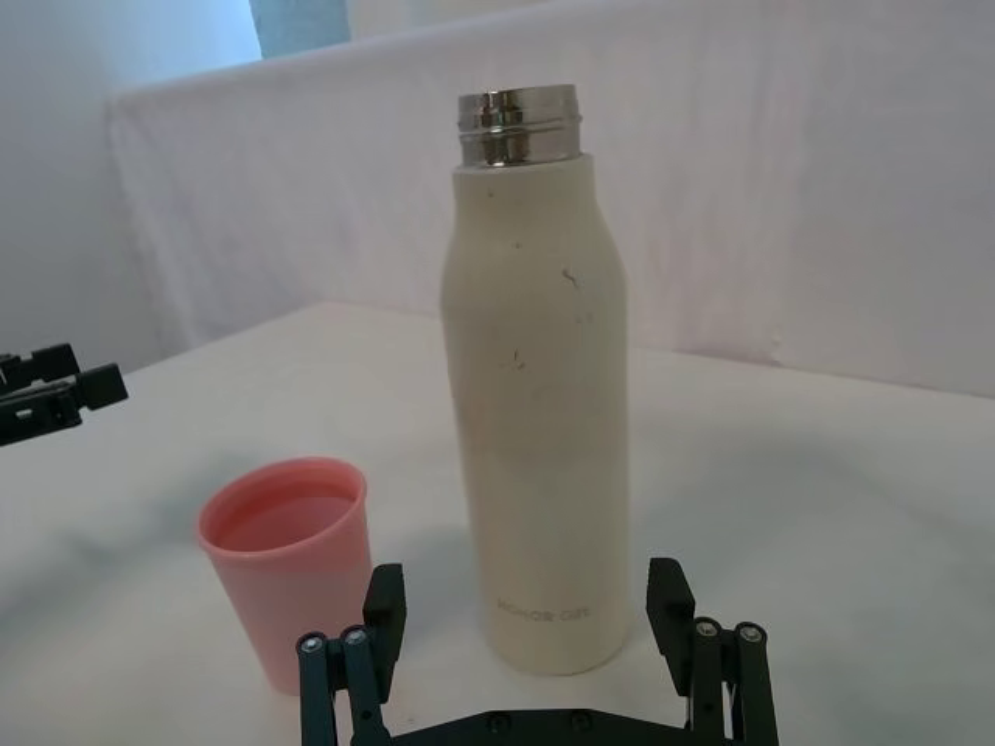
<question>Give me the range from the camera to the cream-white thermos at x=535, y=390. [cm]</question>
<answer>20.2cm</answer>
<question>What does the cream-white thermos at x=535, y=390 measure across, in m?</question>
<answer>0.062m</answer>
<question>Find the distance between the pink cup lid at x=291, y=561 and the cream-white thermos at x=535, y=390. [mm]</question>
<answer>109mm</answer>
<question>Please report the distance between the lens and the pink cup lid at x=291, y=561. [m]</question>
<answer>0.222m</answer>
